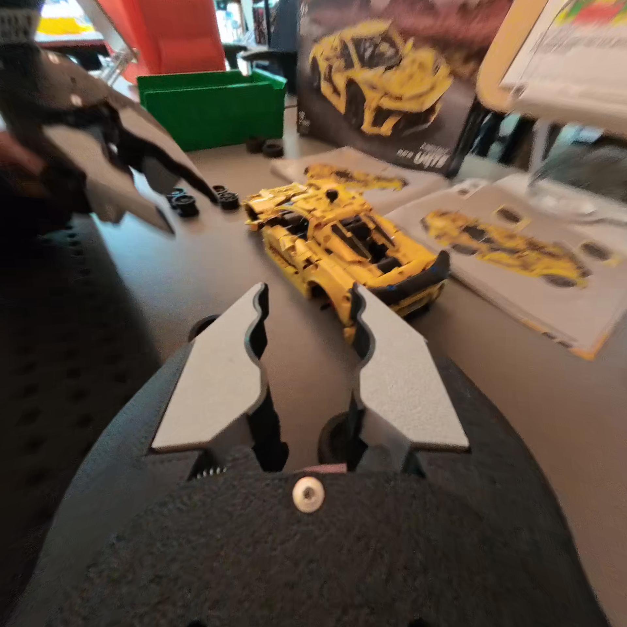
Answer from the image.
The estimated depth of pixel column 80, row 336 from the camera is 21.1 cm.
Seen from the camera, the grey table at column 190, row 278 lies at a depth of 29.4 cm.
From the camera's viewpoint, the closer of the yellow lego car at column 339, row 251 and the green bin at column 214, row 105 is the yellow lego car.
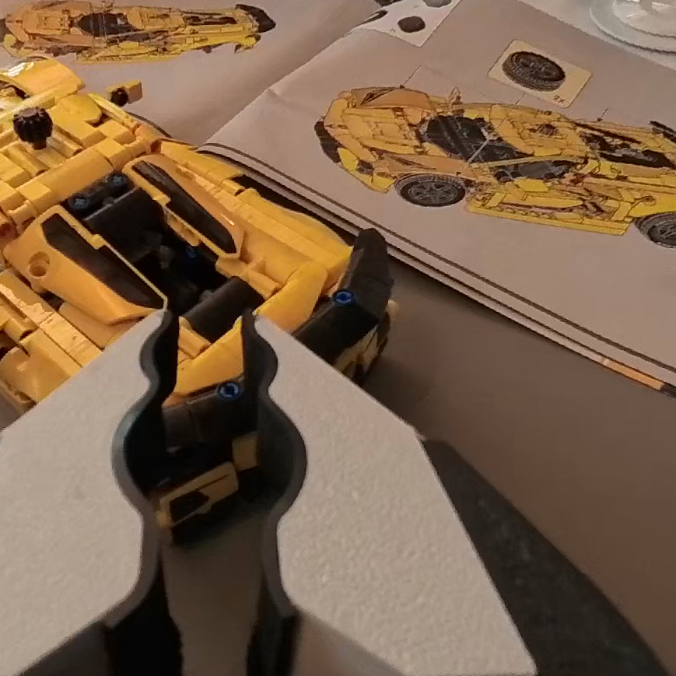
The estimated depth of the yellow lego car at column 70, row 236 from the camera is 19.0 cm.
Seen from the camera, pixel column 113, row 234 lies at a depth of 19.7 cm.
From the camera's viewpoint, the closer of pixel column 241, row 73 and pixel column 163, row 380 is pixel column 163, row 380.
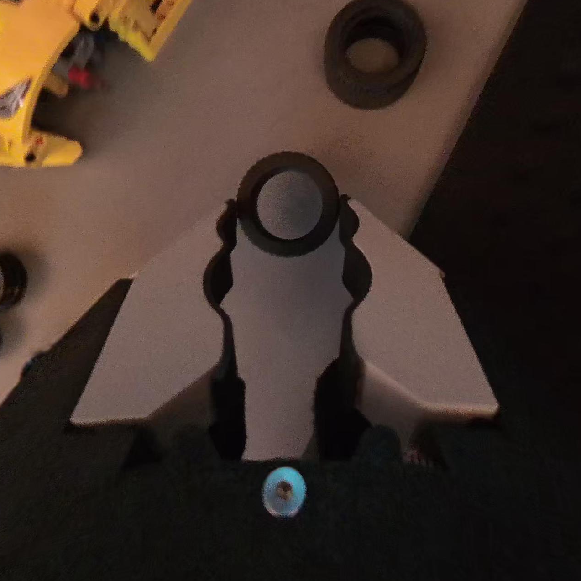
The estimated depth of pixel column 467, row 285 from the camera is 14.9 cm.
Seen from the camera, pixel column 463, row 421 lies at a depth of 6.7 cm.
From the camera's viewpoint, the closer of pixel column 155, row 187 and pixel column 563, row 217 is pixel column 563, row 217.
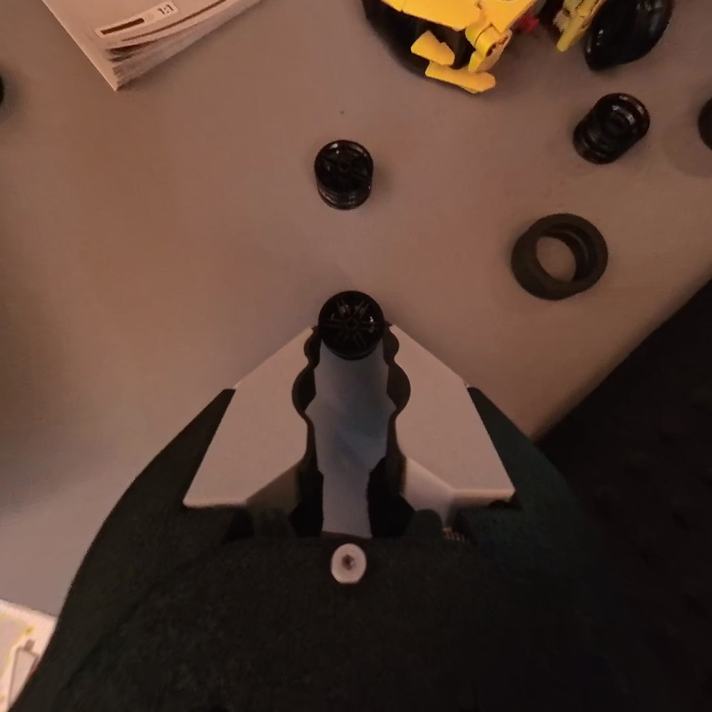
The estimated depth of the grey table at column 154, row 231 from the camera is 16.3 cm.
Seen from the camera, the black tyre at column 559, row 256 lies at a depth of 16.4 cm.
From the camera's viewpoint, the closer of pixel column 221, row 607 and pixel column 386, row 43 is pixel column 221, row 607.
